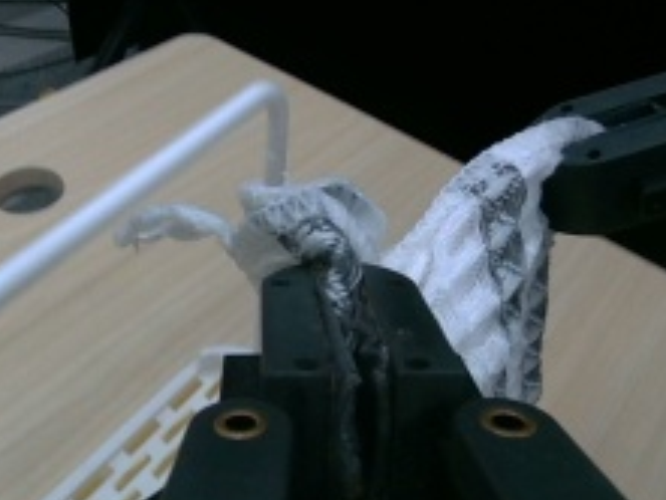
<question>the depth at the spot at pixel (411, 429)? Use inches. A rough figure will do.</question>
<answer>It's roughly 3 inches from the lens.</answer>
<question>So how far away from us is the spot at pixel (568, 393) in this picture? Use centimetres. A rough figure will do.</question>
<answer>Its depth is about 38 centimetres.</answer>
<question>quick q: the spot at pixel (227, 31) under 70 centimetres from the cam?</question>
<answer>Nope.</answer>
